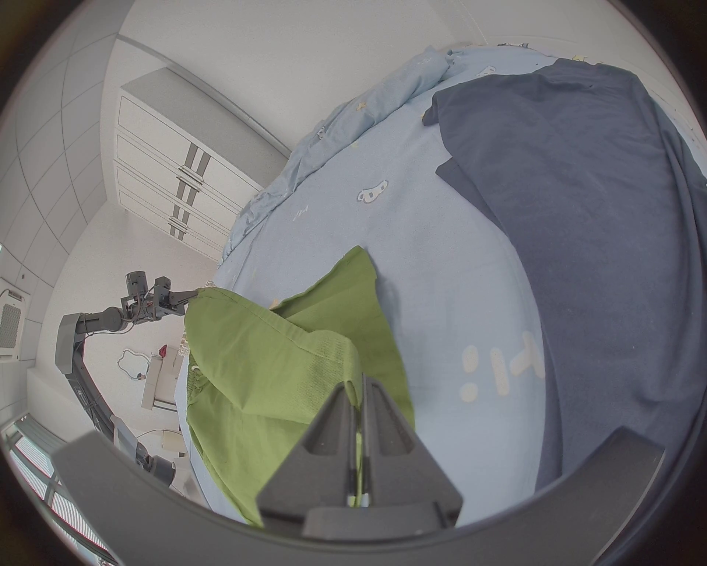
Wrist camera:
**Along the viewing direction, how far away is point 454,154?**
17 cm

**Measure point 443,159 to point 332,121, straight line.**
56 cm

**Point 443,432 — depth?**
9 cm

